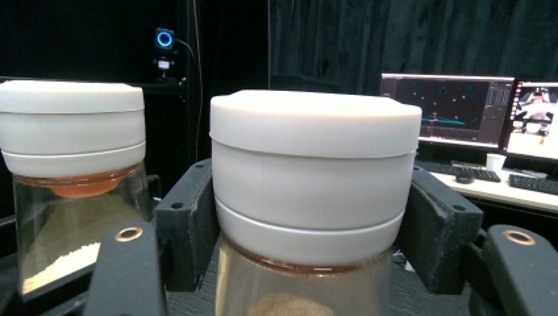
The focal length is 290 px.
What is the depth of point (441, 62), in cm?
193.0
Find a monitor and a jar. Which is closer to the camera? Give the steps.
Monitor: pixel (462, 102), depth ≈ 172.6 cm
Jar: pixel (73, 125), depth ≈ 10.4 cm
Depths: 10.4 < 172.6
Answer: jar
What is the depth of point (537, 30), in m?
1.658
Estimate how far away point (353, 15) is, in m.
2.214
